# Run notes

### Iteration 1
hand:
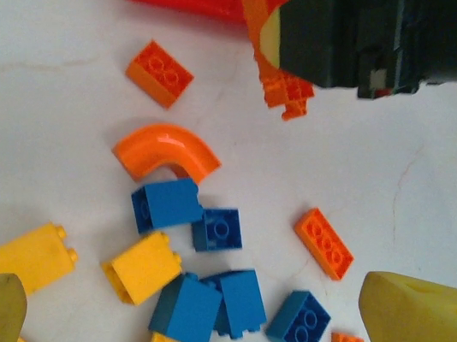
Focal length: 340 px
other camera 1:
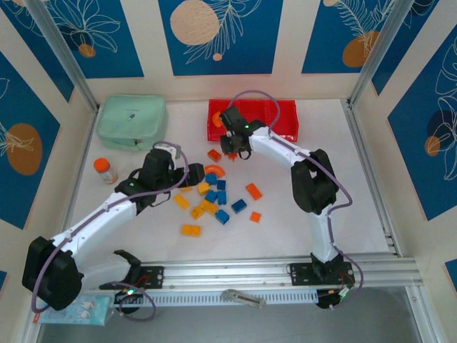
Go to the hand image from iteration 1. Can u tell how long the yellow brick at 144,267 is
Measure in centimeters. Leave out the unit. 5.0
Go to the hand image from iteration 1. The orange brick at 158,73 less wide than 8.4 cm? Yes.

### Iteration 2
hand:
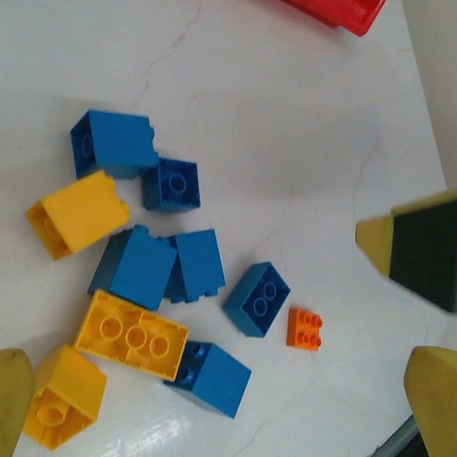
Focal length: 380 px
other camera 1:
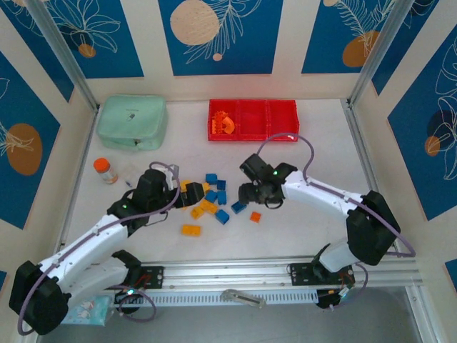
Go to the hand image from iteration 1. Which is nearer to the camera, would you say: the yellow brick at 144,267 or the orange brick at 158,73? yellow brick
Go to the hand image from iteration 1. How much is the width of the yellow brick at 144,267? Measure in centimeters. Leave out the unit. 3.3
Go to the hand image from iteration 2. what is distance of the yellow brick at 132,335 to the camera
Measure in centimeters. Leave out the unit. 21.5
